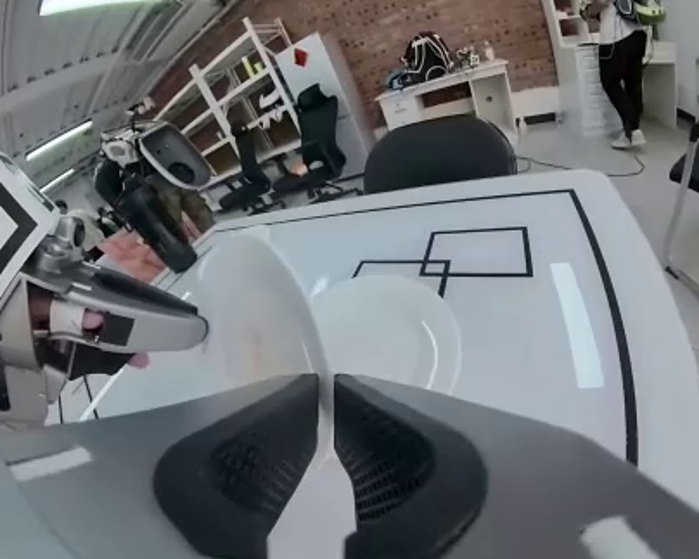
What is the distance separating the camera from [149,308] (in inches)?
5.64

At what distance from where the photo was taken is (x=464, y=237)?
25.1 cm

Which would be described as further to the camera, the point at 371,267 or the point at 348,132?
the point at 348,132

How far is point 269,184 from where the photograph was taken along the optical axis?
2.555 meters

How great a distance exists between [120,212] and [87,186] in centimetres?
624.8

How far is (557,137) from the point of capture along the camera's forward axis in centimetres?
177.6

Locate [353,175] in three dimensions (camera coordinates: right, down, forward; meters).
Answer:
(0.057, -1.121, 2.686)

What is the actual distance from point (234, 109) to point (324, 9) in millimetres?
1729

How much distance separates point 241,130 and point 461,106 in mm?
2303

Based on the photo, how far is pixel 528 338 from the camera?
15.9cm

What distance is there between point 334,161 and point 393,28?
64.60 inches

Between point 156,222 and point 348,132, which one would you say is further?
point 348,132

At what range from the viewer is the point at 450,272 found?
0.228 m

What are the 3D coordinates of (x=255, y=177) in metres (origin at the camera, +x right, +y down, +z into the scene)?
(-0.985, -1.058, 2.483)

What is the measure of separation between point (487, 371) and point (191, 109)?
4.571m

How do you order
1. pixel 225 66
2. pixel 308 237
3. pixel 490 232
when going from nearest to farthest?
1. pixel 490 232
2. pixel 308 237
3. pixel 225 66

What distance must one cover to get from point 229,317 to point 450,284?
0.175 metres

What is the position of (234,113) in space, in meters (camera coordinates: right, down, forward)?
(-1.541, -2.220, 2.881)

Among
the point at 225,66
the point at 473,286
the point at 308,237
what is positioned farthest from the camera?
the point at 225,66

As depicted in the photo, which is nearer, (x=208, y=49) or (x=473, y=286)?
(x=473, y=286)

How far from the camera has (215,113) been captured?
8.052ft

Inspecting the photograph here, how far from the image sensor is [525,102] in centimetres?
200.5

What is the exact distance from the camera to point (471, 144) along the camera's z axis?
56.0 cm
